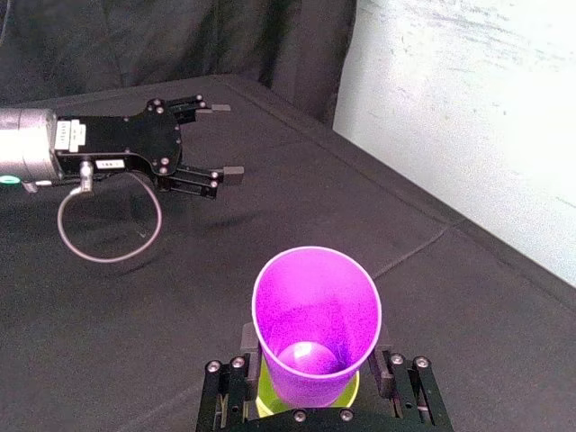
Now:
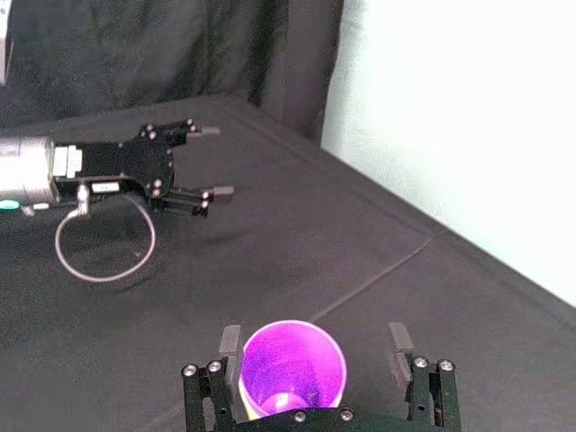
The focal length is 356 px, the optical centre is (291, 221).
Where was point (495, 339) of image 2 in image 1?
[514, 334]
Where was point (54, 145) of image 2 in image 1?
[56, 118]
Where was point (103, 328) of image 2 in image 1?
[106, 311]
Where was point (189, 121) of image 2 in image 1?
[198, 97]
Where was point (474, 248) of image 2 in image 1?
[493, 238]
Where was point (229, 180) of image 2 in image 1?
[239, 161]
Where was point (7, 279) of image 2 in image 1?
[9, 258]
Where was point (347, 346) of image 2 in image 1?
hidden
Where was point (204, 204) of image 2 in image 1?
[213, 185]
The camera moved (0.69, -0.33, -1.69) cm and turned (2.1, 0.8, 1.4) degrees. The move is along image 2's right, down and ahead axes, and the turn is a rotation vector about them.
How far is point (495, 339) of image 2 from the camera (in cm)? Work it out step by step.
In image 1: (514, 334)
Lens distortion: small
Without the rotation = (514, 334) rotated by (-2.1, -0.8, -1.4) degrees = (513, 342)
Parallax in x = 513 − 495 = 18 px
Pixels from centre = 513 − 291 = 222 px
Depth = (focal length × move right − pixels from centre × move ahead) / parallax = (356 × 0.69 − 222 × (-1.69)) / 18 = (245.64 − (-375.18)) / 18 = 620.82 / 18 = 34.5 cm
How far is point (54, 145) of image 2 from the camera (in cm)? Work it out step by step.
In image 1: (56, 118)
Lens distortion: small
Without the rotation = (56, 118) rotated by (-2.1, -0.8, -1.4) degrees = (49, 137)
Parallax in y = 137 − 145 = -8 px, too small to triangulate
Depth by eye ≈ 30.7 cm
